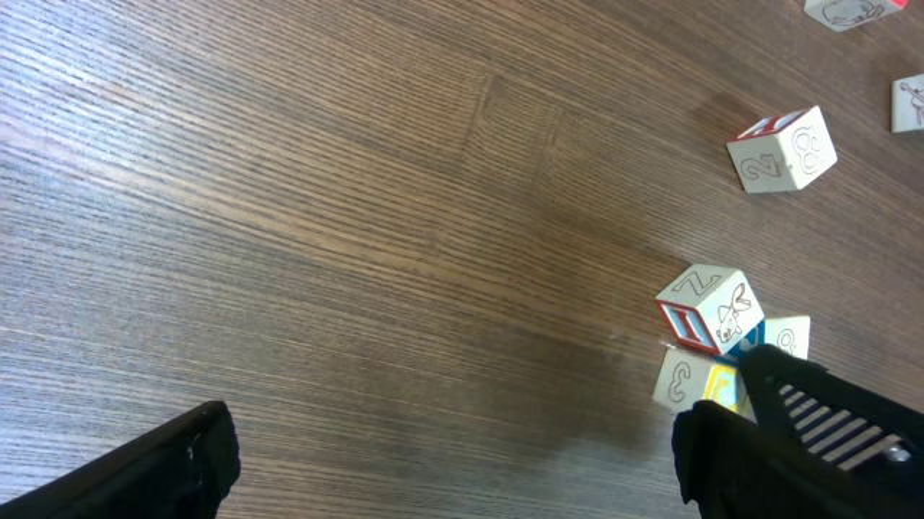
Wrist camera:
Input: How far are the tips of the gripper jaws from the block at (781, 152)?
Output: ~21cm
